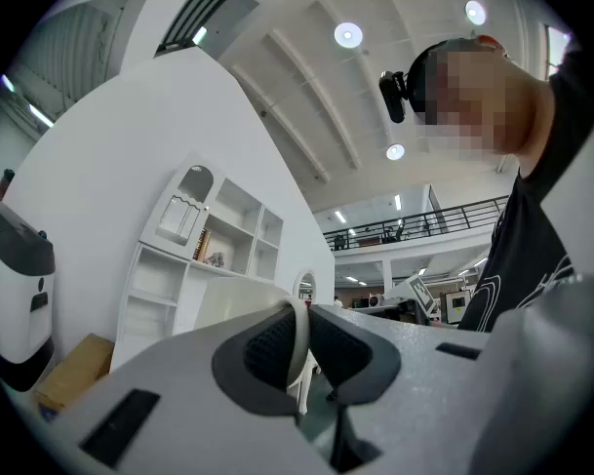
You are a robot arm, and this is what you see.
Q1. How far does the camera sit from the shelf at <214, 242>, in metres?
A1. Around 1.06 m.

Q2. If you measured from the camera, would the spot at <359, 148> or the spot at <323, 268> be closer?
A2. The spot at <323, 268>.

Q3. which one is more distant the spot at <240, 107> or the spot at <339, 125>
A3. The spot at <339, 125>.

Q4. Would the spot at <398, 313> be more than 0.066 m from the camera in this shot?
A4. Yes.

